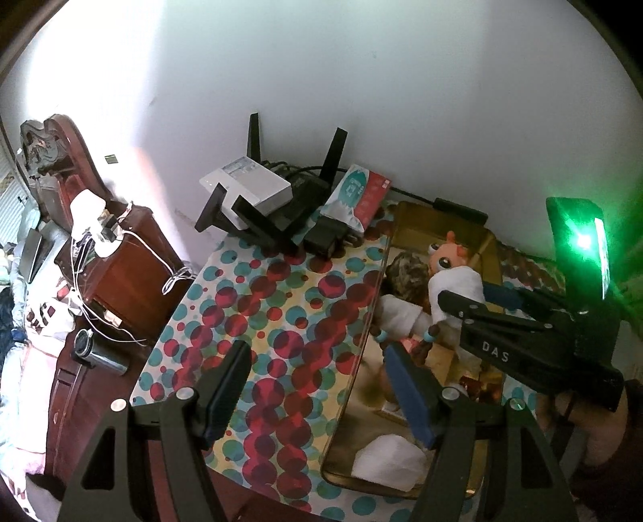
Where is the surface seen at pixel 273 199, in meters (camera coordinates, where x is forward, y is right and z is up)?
(0.305, -0.057, 0.101)

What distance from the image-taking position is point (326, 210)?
0.343 metres

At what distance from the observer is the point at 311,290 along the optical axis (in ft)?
0.989

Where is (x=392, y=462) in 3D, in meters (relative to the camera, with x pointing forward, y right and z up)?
(0.155, 0.062, -0.153)

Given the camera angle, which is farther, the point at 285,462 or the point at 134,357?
the point at 134,357

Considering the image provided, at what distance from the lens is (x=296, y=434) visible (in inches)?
8.35

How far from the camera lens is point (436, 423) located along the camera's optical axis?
64 millimetres

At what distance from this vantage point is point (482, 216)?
13.52 inches

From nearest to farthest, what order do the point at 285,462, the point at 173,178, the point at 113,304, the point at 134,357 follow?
the point at 285,462
the point at 173,178
the point at 113,304
the point at 134,357

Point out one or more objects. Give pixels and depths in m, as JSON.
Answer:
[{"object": "toy", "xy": [450, 255], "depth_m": 0.235}, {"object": "white box", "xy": [245, 187], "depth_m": 0.311}, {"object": "red-and-teal packet", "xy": [358, 197], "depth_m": 0.343}]

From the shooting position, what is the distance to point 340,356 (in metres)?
0.257

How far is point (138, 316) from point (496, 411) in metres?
1.063

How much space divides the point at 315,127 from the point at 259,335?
315 mm

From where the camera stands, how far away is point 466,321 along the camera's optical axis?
0.466 ft

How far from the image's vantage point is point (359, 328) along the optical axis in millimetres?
275

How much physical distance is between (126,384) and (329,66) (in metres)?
1.390

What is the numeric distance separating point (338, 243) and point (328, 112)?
0.203m

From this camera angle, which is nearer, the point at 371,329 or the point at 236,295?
the point at 371,329
